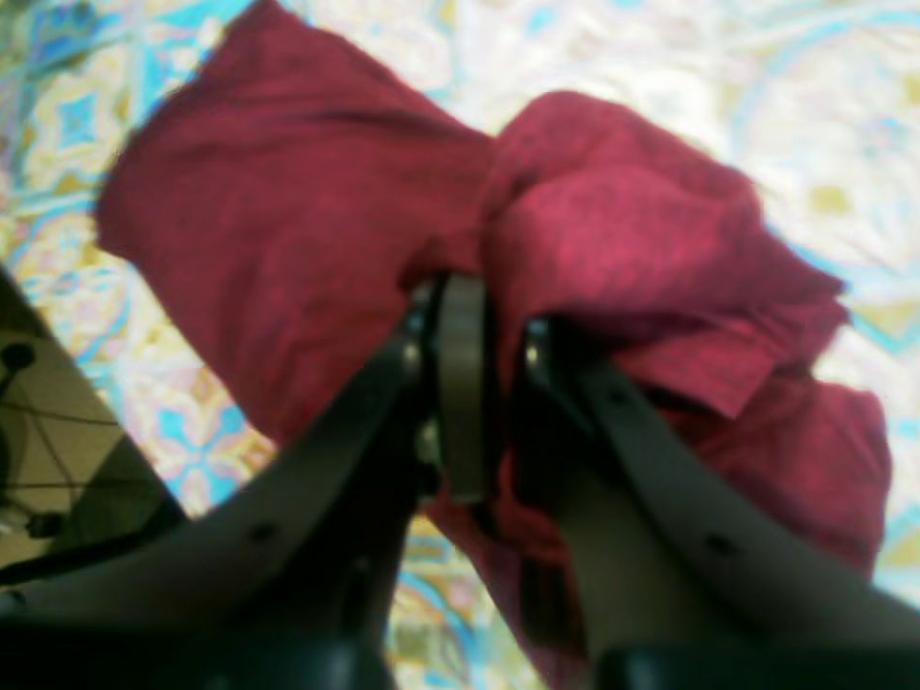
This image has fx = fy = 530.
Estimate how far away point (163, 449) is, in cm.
24.6
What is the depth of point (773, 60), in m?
0.183
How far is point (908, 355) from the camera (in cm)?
16.2
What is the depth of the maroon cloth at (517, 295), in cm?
21.5
